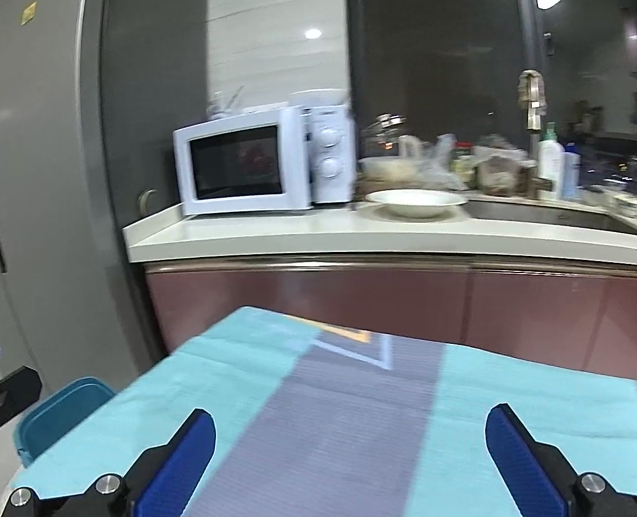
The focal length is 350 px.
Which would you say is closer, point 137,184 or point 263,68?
point 137,184

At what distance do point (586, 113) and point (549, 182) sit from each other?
0.524 meters

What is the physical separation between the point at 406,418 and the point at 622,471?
223mm

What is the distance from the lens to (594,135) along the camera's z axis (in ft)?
3.516

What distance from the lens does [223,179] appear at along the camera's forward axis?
0.851 meters

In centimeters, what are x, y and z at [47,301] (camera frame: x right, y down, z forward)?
(-74.9, 7.8, 74.8)

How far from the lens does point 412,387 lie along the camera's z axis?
336 millimetres

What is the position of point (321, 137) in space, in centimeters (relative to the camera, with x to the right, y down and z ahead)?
(0.3, -28.4, 78.5)

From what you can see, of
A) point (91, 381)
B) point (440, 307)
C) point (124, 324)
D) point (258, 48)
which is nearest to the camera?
point (91, 381)

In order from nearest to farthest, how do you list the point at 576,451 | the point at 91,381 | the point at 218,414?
the point at 576,451
the point at 218,414
the point at 91,381

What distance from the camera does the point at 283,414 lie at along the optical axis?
0.317m

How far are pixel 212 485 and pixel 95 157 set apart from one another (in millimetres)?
713

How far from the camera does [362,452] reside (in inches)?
10.34

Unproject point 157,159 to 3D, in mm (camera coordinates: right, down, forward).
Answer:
(-443, -285, 871)

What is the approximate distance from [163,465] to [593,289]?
80.4 centimetres

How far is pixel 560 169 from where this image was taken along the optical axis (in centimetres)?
93.9

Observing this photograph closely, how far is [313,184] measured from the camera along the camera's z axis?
0.832 meters

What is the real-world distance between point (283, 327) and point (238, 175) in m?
0.491

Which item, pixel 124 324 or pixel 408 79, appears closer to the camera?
pixel 124 324

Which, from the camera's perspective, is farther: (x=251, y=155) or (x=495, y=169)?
(x=495, y=169)

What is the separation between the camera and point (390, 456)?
0.254 metres

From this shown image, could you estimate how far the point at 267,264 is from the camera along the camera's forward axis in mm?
689

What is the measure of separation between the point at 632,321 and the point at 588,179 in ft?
2.316
